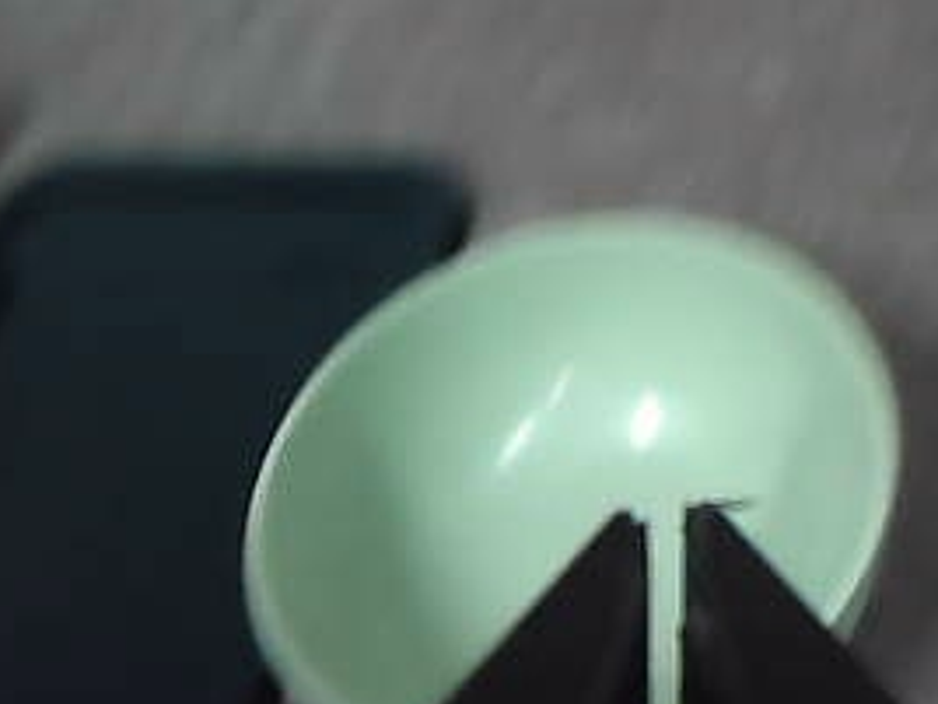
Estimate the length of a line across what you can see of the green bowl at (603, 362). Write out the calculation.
True span ≈ 13.6 cm
Edges: (261, 482), (894, 489)
Apparent span = sqrt((894 - 261)^2 + (489 - 482)^2) = 633 px
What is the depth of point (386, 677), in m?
0.33
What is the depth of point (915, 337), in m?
0.40
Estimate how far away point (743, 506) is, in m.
0.37
